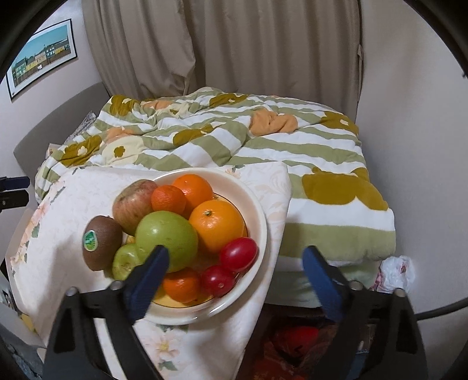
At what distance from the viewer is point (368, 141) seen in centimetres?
73.4

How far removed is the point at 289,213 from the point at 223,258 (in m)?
0.263

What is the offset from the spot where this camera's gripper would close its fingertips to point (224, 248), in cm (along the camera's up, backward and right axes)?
(-0.5, -2.1, -0.9)

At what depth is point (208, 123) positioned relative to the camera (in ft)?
2.571

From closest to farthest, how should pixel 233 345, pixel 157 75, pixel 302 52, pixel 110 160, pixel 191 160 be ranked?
1. pixel 233 345
2. pixel 191 160
3. pixel 110 160
4. pixel 302 52
5. pixel 157 75

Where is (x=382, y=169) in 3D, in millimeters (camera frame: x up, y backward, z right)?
(137, -596, 669)

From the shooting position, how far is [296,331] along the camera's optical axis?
0.504 metres

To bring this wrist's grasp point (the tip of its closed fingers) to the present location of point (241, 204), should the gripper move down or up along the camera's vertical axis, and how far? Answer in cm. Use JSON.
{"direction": "up", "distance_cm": 3.2}

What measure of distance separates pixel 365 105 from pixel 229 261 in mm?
1129

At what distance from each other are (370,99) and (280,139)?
24.73 inches

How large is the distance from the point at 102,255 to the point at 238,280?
136 mm

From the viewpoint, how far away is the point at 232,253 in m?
0.144

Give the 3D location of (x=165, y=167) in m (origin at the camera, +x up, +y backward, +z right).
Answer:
(0.099, -0.518, -0.212)

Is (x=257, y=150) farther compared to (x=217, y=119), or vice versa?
(x=217, y=119)

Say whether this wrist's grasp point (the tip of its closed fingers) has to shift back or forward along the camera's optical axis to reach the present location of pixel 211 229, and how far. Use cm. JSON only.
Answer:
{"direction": "forward", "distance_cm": 3.3}

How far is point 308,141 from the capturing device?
63.4cm

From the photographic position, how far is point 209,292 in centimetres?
14.8

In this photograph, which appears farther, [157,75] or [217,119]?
[157,75]

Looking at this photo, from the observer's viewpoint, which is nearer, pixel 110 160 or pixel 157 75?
pixel 110 160

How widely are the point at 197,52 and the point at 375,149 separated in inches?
50.26

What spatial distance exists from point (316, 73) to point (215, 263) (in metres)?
1.306

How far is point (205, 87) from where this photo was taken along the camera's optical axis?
1143mm

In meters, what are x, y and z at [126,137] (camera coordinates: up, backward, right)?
(0.321, -0.760, -0.556)

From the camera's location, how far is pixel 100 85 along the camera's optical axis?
1.095 metres

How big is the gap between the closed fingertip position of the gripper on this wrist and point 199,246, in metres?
0.052

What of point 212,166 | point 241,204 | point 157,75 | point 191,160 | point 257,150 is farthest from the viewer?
point 157,75

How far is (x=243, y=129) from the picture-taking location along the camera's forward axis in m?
0.670
